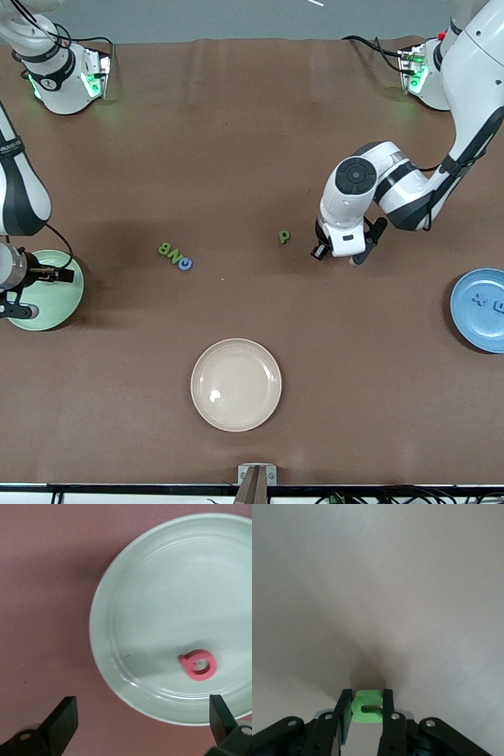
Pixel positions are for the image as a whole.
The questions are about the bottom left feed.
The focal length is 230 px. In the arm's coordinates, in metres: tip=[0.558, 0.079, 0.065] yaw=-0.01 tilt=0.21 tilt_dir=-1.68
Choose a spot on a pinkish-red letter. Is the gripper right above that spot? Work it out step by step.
Pinkish-red letter: pixel (199, 664)
Spot straight below the gripper: (148, 657)
Gap right in the picture: about 0.052 m
Gap up in the picture: about -0.009 m
Picture right, in the arm's axes = (cos(yaw), sin(yaw)) = (cos(-0.01), sin(-0.01)) = (1.000, -0.010)
Picture up, in the arm's axes = (-sin(yaw), cos(yaw)) = (0.010, 1.000)
Move = gap right * picture right + gap up * picture up = 0.052 * (1.000, -0.010) + (-0.009) * (0.010, 1.000) = (0.052, -0.010) m
Goal = tip + move = (0.558, 0.079) + (0.052, -0.010) = (0.610, 0.069) m
Length of the move = sqrt(0.052^2 + (-0.010)^2) = 0.053 m
Lined up (within 0.02 m)? 0.053 >= 0.02, so no
